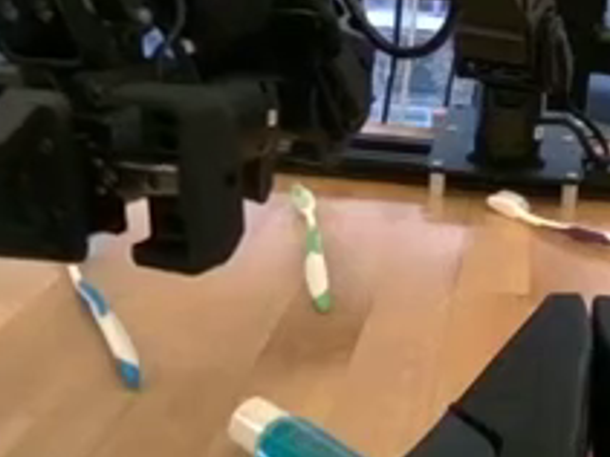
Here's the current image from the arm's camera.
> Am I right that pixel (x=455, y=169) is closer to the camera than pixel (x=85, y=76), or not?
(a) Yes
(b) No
(b)
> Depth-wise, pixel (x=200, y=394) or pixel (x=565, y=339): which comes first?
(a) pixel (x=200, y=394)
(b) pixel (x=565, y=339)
(b)
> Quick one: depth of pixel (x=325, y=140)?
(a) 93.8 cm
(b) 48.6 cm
(b)
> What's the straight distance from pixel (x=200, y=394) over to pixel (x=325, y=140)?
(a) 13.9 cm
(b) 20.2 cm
(a)
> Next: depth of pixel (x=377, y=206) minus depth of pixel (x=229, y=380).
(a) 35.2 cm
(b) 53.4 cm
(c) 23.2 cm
(c)
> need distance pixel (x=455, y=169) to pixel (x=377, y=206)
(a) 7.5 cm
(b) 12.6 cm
(a)
